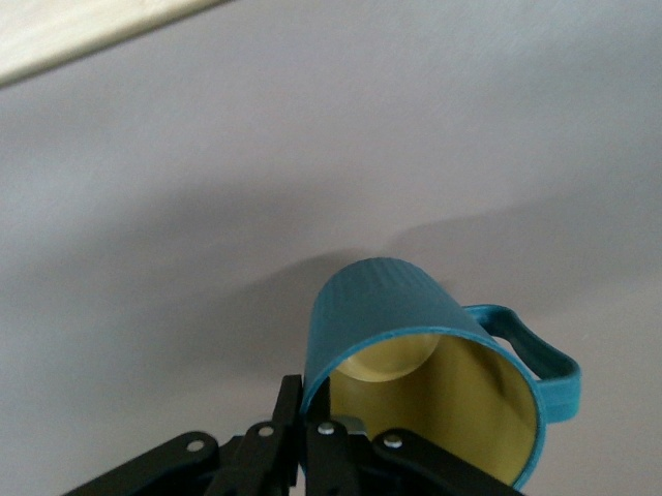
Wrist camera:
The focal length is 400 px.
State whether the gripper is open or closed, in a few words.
nearly closed, on the mug's rim
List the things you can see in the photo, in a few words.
mug, black gripper, pale wooden edge, light surface
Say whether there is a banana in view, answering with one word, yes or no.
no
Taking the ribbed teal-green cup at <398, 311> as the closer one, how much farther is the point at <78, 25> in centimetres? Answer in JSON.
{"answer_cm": 8.7}
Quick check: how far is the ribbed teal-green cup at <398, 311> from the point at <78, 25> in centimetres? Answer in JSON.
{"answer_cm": 25.5}
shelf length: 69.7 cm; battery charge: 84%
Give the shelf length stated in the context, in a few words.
69.7 cm
